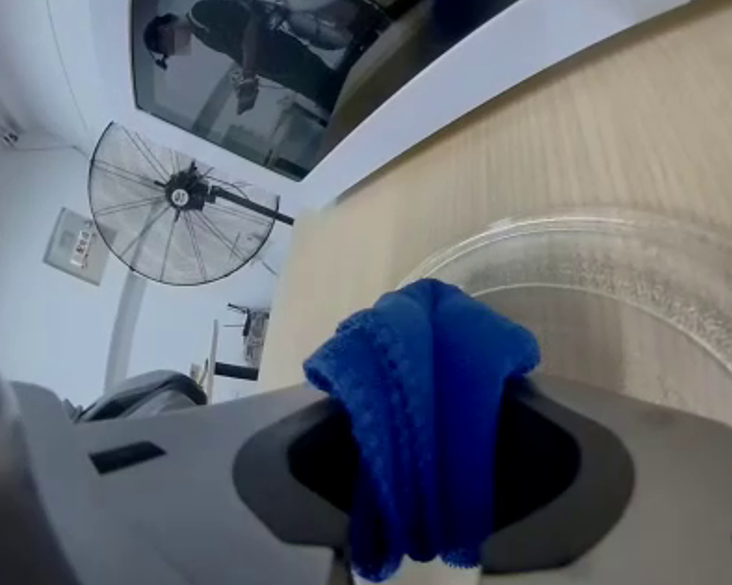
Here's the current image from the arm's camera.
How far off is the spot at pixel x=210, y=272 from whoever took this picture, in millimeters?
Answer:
2332 mm
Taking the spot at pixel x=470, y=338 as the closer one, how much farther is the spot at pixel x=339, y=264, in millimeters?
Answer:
178 mm
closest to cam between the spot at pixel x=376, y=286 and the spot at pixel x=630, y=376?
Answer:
the spot at pixel x=630, y=376
